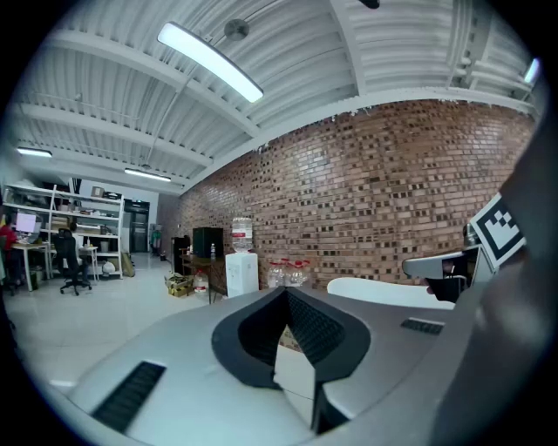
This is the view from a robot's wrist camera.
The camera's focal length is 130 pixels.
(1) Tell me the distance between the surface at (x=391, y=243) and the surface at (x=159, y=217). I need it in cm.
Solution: 775.7 cm.
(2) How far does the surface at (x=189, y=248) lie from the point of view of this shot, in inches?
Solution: 100.5 in.
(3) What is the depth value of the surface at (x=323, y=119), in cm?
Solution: 136.2 cm.
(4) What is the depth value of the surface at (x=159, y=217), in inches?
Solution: 192.1 in.
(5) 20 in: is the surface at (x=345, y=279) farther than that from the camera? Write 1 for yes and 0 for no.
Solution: 1
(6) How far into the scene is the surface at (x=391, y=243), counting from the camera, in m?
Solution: 0.969 m.
